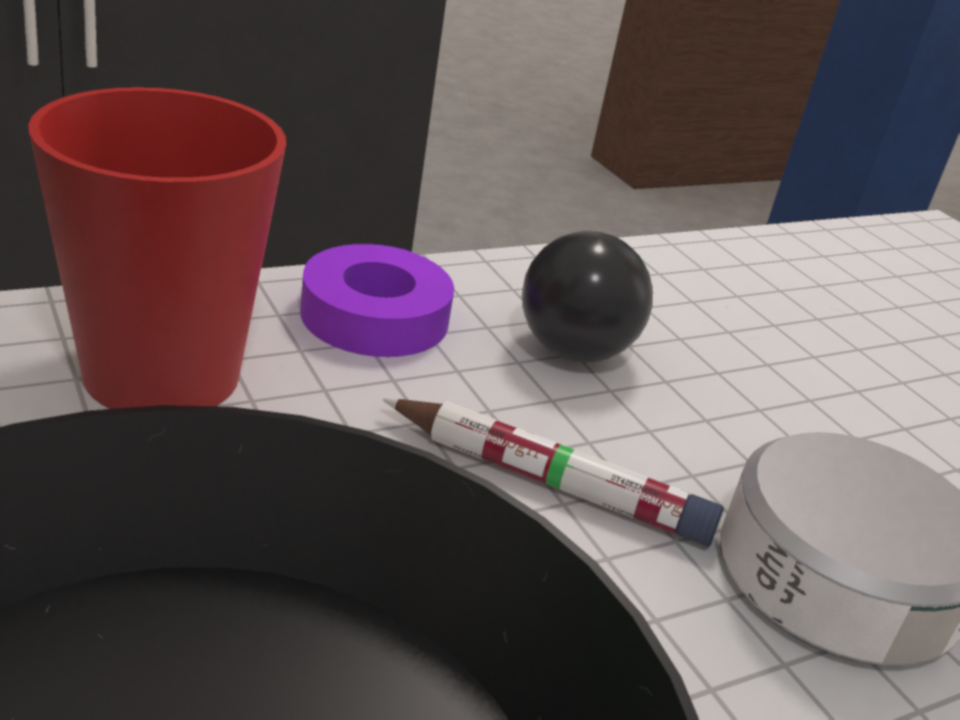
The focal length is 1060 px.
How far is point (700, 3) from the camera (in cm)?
259.1
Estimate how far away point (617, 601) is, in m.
0.280
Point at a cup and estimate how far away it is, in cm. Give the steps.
Position in the image: (158, 237)
Opposite edges: (55, 250), (265, 244)
Apparent size = √((265 − 55)² + (250 − 244)²) = 210 px
True size ≈ 6.9 cm
Distance = focal length × true size ÷ apparent size = 1060 × 6.9 ÷ 210 = 34.8 cm
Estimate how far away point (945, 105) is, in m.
1.961
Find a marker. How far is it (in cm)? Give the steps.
Position in the image: (566, 469)
Opposite edges: (384, 397), (717, 527)
Apparent size = √((717 − 384)² + (527 − 397)²) = 357 px
True size ≈ 13.2 cm
Distance = focal length × true size ÷ apparent size = 1060 × 13.2 ÷ 357 = 39.2 cm
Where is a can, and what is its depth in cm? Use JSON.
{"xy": [848, 547], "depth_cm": 33.0}
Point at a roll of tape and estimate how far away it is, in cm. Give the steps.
Position in the image: (376, 316)
Opposite edges: (301, 291), (450, 310)
Apparent size = √((450 − 301)² + (310 − 291)²) = 150 px
True size ≈ 6.3 cm
Distance = focal length × true size ÷ apparent size = 1060 × 6.3 ÷ 150 = 44.5 cm
